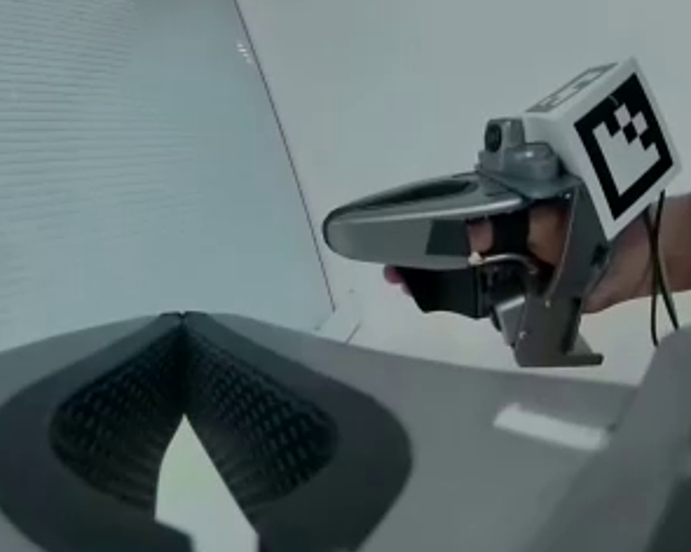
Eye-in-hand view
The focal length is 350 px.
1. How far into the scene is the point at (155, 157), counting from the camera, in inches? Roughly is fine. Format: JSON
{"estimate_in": 28}
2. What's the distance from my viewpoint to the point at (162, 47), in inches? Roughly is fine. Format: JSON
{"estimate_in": 29}
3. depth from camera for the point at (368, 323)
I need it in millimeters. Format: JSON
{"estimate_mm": 1419}
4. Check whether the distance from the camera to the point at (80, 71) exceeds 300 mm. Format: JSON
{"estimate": true}
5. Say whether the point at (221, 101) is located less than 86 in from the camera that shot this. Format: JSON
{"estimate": true}
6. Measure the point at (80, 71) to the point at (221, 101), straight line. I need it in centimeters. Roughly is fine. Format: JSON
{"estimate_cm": 47}
